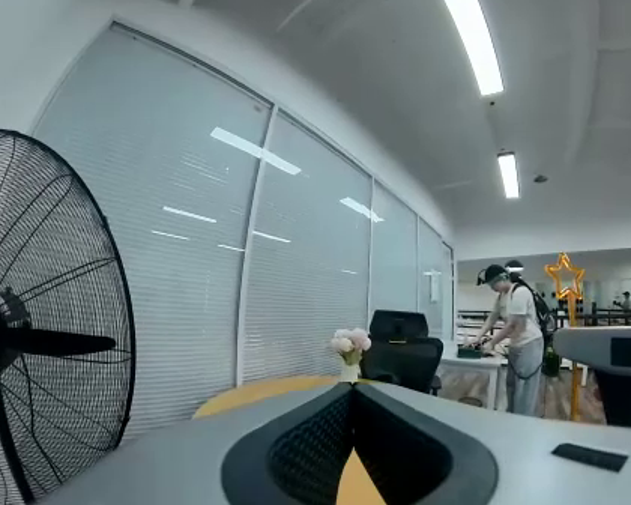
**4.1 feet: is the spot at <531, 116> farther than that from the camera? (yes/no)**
yes

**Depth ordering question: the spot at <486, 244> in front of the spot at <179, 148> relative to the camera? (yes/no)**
no

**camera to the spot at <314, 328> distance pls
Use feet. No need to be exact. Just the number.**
5

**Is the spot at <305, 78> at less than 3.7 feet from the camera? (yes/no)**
no

